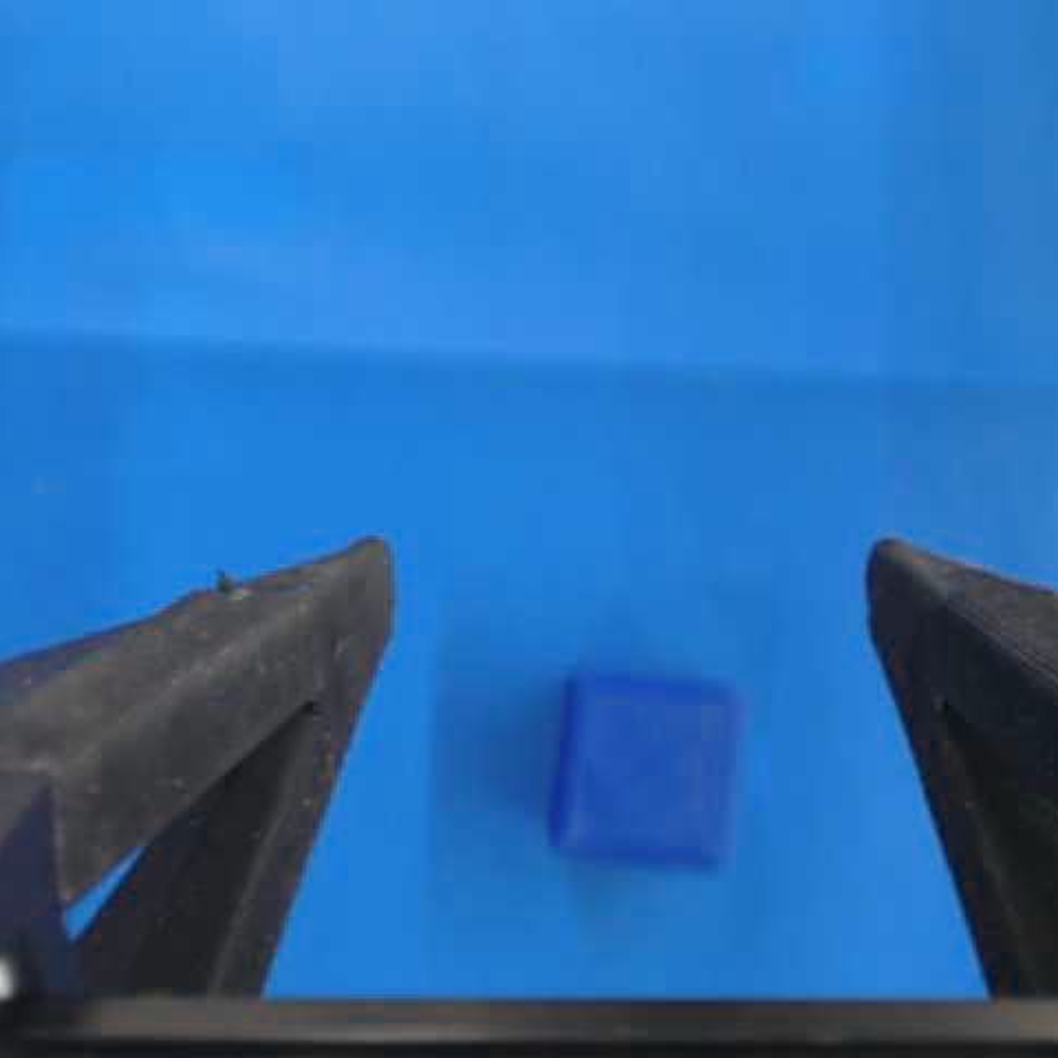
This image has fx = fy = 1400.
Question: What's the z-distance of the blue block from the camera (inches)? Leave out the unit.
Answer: 12.2

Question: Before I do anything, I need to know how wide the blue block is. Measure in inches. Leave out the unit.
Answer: 1.7

